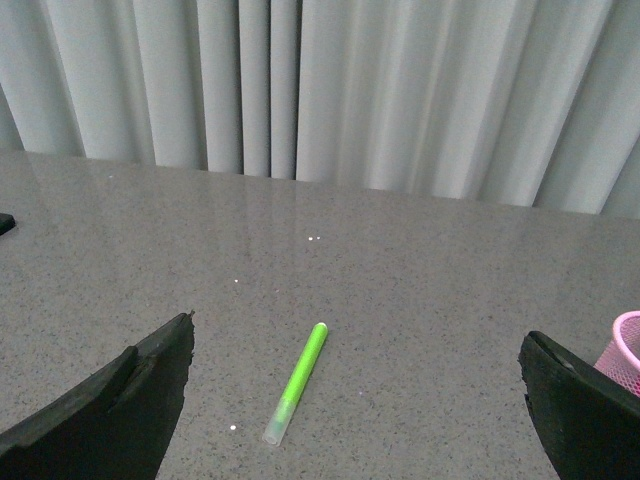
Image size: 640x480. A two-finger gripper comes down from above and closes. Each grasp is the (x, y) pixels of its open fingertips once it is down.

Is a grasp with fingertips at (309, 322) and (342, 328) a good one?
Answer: No

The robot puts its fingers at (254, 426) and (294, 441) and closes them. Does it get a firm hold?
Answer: No

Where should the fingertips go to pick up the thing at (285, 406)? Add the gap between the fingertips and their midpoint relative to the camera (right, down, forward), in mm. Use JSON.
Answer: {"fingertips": [[285, 367], [321, 378]], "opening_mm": 35, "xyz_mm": [-15, 118, 369]}

